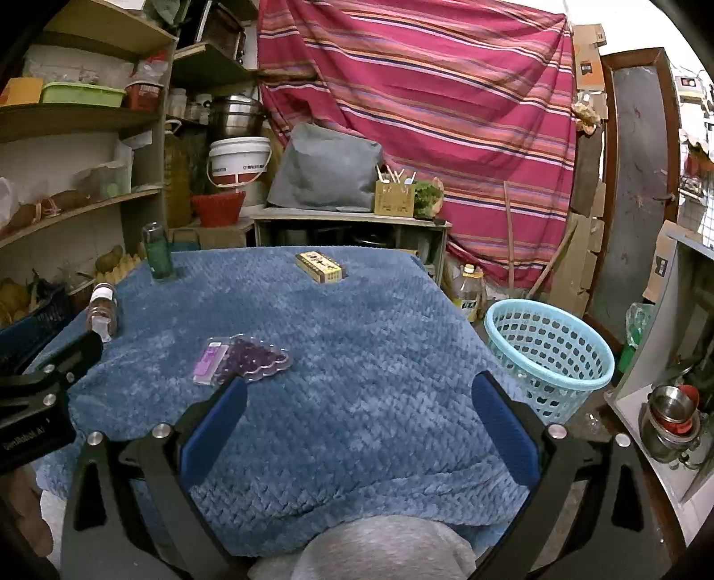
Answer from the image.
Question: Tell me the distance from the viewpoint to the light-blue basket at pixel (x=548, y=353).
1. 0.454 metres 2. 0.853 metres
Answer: 1

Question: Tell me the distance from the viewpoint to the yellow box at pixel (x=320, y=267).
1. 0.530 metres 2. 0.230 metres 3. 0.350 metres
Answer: 1

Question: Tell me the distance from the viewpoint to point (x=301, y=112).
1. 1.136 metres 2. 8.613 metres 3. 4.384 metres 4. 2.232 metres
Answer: 1

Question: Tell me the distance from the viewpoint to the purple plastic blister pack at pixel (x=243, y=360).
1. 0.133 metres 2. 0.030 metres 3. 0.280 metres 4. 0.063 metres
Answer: 3

